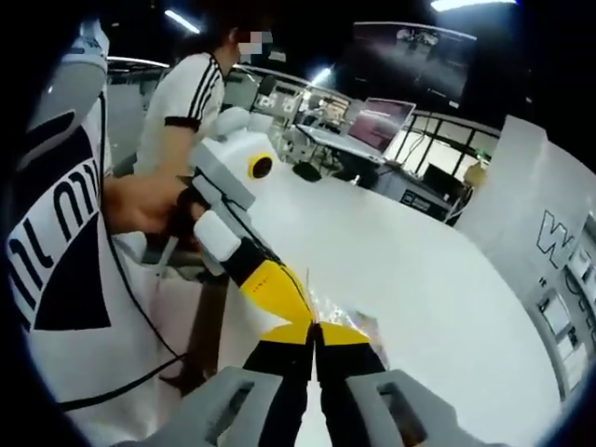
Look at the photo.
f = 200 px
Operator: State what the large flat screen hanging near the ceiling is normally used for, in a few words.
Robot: Displaying images or video
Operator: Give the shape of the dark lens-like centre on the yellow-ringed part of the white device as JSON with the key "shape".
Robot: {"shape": "round"}
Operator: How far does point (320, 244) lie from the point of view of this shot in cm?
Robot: 30.5 centimeters
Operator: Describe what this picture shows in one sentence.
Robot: A wide-angle view over a gripper's black and yellow fingers shows a white table, another device with a yellow tip, and a person in a white top with black stripes in a room with screens and ceiling lights.
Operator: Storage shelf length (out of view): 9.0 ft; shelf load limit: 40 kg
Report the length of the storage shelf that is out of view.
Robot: The storage shelf is 9.0 ft long.
